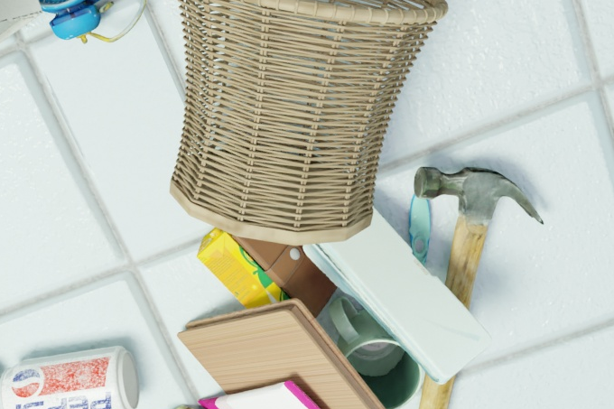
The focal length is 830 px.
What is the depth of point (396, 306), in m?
0.76
